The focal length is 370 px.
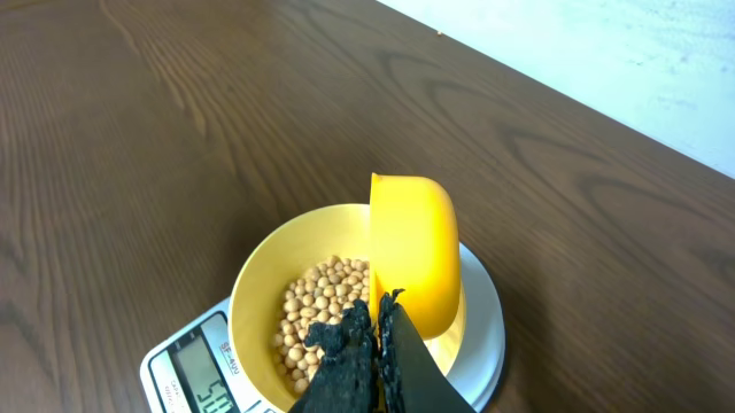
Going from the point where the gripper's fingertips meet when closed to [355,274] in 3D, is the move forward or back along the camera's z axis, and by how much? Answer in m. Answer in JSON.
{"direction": "forward", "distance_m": 0.144}

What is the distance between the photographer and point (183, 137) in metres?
0.40

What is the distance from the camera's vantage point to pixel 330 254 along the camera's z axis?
0.25m

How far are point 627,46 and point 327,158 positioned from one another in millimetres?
308

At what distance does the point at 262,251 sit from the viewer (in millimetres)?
212

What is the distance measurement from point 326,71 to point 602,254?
0.36 metres

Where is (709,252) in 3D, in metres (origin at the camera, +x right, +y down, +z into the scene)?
(0.277, 0.039, 0.295)

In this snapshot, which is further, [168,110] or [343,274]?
[168,110]

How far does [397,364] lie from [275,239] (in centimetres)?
16.1

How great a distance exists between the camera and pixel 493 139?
1.263 feet

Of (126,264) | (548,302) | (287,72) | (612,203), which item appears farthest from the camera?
(287,72)

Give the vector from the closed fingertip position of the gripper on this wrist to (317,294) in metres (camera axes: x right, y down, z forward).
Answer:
(-0.028, 0.020, 0.131)

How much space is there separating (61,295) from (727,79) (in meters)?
0.57

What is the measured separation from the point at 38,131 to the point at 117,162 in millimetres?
124

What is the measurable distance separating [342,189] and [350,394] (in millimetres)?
289

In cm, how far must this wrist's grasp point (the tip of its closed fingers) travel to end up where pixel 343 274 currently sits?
14.6

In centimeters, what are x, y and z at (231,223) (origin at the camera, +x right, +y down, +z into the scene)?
(-11.6, 1.6, 32.6)

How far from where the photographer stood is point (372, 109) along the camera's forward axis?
422mm

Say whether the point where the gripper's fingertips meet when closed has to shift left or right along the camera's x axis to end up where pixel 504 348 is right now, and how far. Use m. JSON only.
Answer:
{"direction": "right", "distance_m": 0.089}

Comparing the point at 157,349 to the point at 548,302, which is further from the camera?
the point at 548,302

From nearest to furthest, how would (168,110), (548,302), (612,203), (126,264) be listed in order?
(548,302)
(126,264)
(612,203)
(168,110)

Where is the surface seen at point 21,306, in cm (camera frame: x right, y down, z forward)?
(-26.2, 7.8, 28.3)

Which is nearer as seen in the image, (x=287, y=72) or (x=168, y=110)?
(x=168, y=110)

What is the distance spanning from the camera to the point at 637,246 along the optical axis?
0.987 feet

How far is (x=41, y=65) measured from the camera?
1.641 ft

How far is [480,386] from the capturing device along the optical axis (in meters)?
0.20

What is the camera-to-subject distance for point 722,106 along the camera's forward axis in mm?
321
